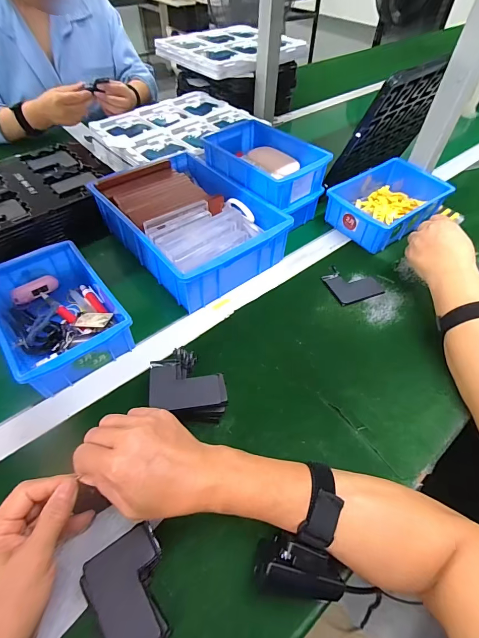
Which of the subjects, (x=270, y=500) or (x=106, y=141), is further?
(x=106, y=141)

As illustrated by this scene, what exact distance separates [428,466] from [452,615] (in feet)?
0.460

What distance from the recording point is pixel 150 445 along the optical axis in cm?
26.1

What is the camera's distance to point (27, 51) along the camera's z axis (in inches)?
30.22

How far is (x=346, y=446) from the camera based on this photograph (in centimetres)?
36.7

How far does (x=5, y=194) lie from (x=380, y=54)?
53.32 inches

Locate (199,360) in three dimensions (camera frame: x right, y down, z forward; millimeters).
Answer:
(-53, 54, 435)

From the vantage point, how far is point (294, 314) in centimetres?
48.1

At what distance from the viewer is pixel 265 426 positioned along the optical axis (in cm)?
38.5

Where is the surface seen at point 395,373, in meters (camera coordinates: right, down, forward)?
(0.202, 0.071, 0.429)

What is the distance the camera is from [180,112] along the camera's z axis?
2.539 feet

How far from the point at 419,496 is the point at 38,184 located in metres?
0.693

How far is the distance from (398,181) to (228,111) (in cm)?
42.1

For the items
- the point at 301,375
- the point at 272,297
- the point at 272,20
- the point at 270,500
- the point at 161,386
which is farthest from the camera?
the point at 272,20

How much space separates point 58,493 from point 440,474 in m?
0.606

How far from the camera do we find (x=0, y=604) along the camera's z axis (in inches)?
8.88

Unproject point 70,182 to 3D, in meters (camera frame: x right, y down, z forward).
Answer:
(-0.298, -0.242, 0.585)

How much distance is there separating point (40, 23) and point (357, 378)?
1.037 meters

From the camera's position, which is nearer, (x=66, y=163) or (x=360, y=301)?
(x=360, y=301)

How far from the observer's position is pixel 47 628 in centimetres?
27.4

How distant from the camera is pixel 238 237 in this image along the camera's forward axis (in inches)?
19.36

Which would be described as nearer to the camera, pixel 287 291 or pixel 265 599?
pixel 265 599

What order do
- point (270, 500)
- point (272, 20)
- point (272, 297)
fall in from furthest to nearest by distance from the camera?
point (272, 20) > point (272, 297) > point (270, 500)
